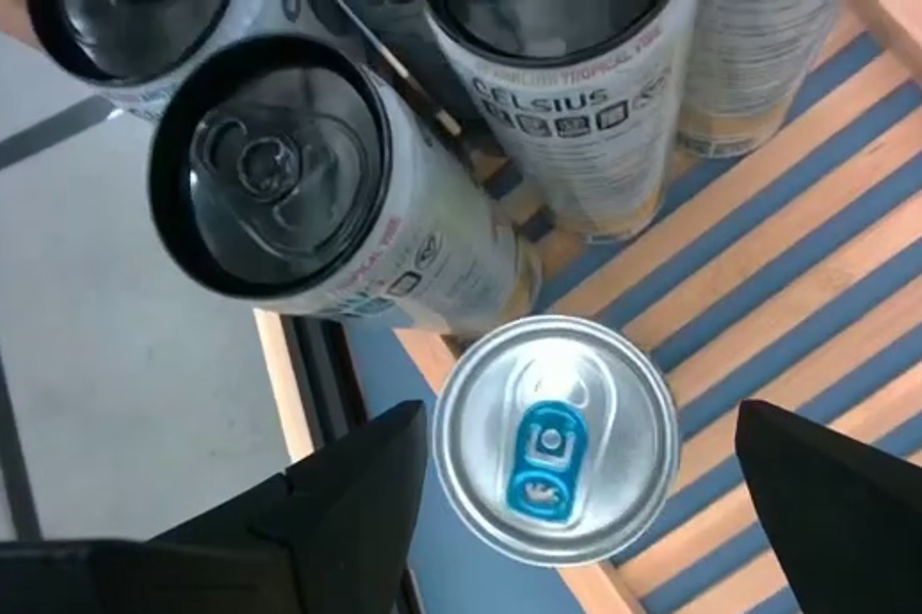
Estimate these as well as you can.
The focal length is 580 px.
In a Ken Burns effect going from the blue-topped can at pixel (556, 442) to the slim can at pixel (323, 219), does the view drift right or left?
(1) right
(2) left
(2)
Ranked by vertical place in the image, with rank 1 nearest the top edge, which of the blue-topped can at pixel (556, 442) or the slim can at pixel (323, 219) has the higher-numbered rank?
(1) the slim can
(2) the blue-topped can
(2)
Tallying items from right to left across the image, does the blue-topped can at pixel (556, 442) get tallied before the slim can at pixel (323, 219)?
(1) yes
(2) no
(1)
